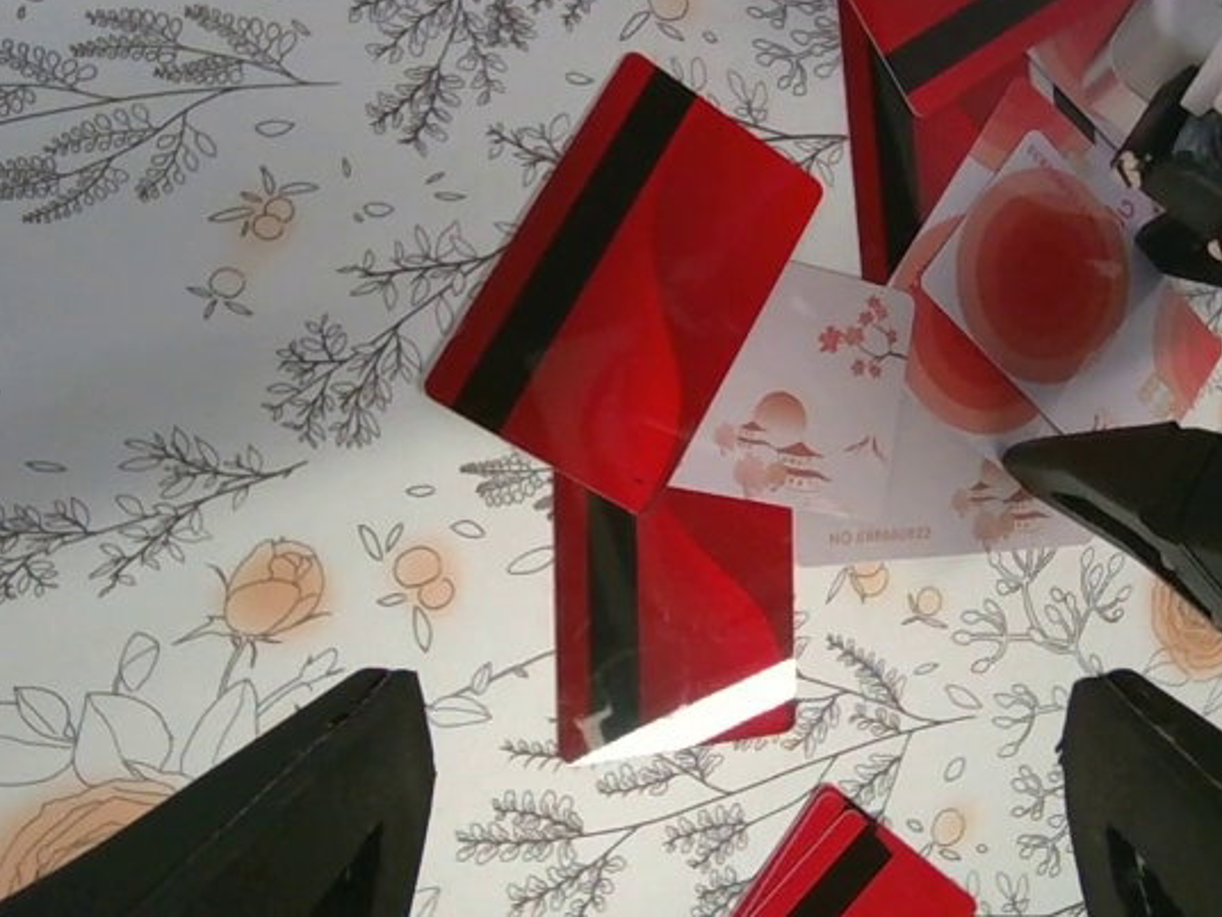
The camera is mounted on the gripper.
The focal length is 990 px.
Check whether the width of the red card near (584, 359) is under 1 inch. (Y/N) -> N
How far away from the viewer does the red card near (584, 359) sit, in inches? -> 8.1 inches
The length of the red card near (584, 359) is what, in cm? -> 8.4 centimetres
